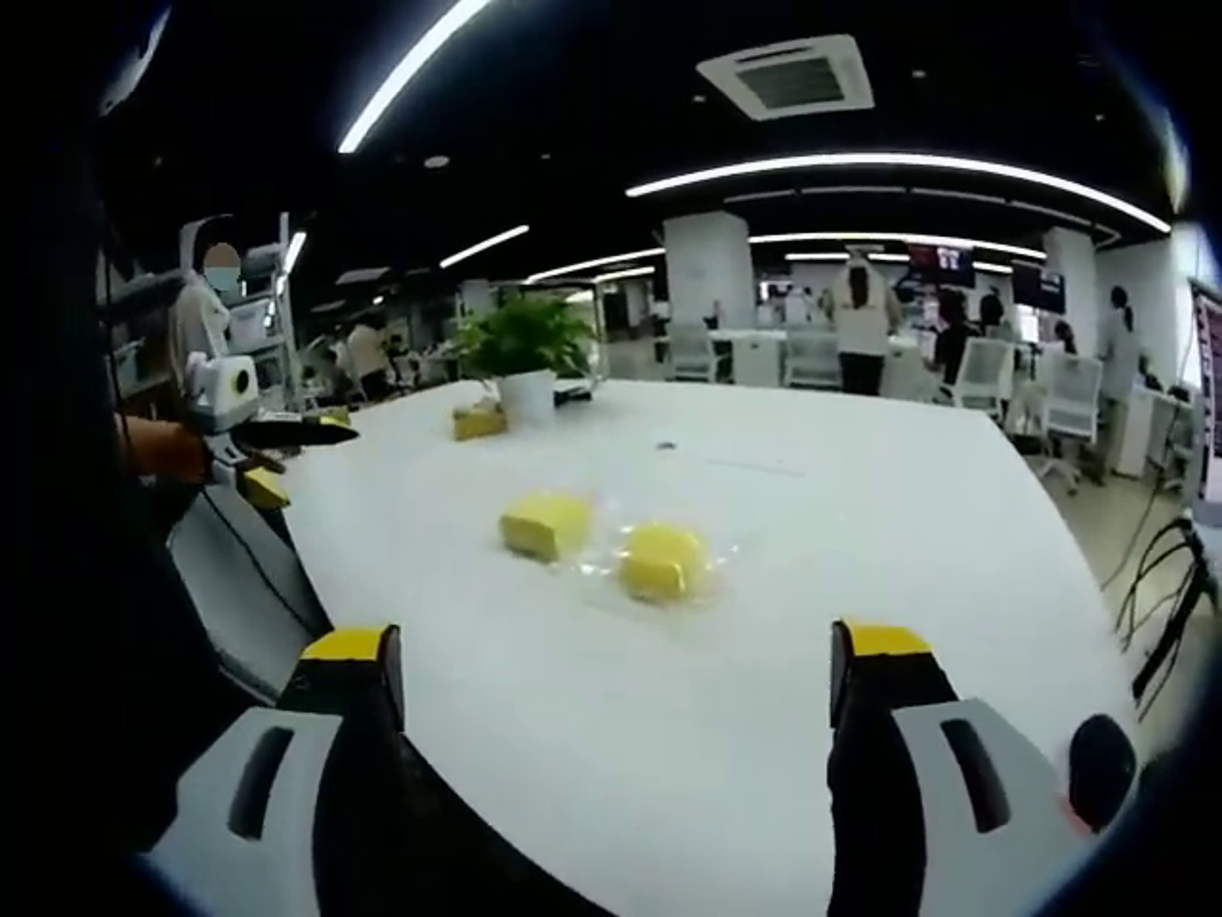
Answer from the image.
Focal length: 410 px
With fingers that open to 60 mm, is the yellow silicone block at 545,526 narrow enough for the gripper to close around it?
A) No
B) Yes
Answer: A
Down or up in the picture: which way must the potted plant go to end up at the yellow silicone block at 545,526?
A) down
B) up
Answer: A
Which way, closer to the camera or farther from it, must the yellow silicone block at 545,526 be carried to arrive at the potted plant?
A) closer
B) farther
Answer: B
